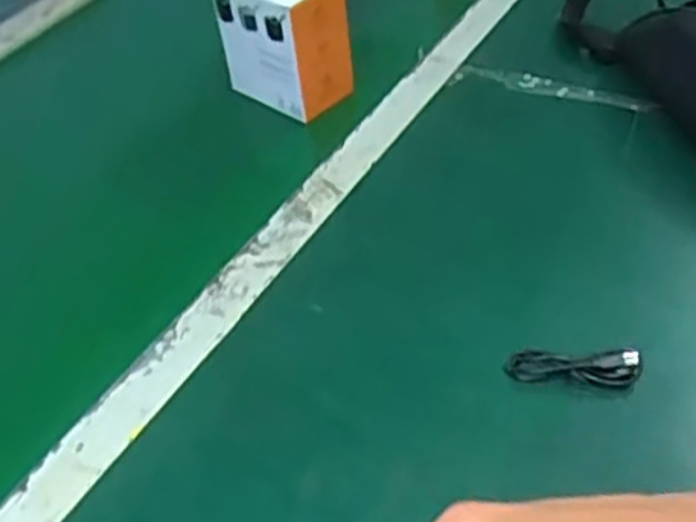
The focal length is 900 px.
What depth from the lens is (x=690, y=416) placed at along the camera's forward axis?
0.523 m

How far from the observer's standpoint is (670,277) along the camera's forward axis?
1.920 feet

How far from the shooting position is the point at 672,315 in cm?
56.5

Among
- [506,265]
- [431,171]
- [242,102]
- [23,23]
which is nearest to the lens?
[506,265]

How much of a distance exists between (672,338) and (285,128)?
0.394 m

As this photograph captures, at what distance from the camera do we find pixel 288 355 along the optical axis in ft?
1.900

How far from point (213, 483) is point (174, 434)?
1.59 inches

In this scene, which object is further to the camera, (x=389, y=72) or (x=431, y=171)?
(x=389, y=72)

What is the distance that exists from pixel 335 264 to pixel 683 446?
0.801 ft

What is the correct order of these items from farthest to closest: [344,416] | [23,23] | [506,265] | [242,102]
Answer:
1. [23,23]
2. [242,102]
3. [506,265]
4. [344,416]

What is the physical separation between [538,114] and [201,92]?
1.165 ft

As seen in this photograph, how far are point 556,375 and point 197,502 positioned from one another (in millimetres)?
220

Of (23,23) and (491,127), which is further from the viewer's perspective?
(23,23)

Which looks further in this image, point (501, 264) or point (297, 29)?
point (297, 29)

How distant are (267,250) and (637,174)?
0.277 meters

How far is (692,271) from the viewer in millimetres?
584

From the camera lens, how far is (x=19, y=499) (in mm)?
523

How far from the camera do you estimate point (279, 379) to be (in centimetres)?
56.9

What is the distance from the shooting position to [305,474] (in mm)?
529

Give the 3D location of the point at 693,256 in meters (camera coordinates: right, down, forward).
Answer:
(0.227, -0.003, 0.589)

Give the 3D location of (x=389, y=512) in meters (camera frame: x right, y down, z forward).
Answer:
(0.023, 0.139, 0.506)

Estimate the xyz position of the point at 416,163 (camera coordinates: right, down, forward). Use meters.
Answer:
(0.053, -0.075, 0.693)

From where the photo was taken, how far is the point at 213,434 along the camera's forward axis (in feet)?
1.772
